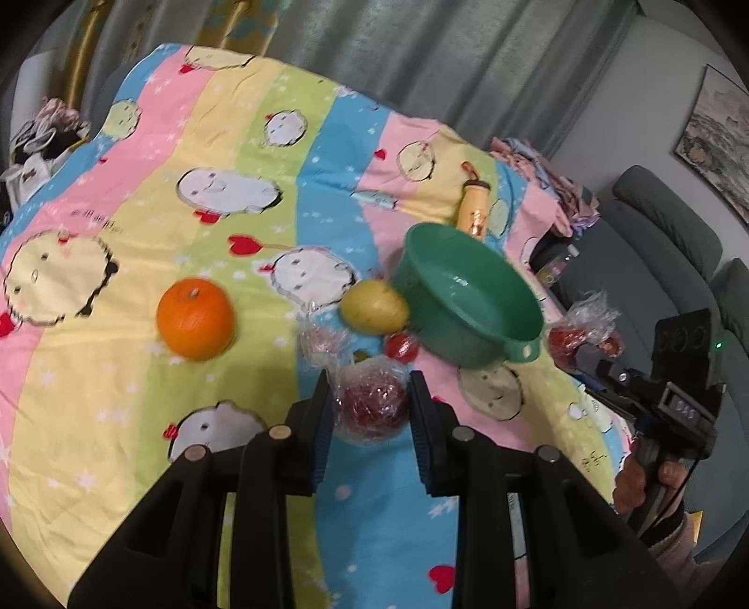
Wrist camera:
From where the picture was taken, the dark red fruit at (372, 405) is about 11.0 centimeters away.
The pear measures 6.6 centimeters across.
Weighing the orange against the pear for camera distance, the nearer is the orange.
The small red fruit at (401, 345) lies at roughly 26.4 centimeters from the camera.
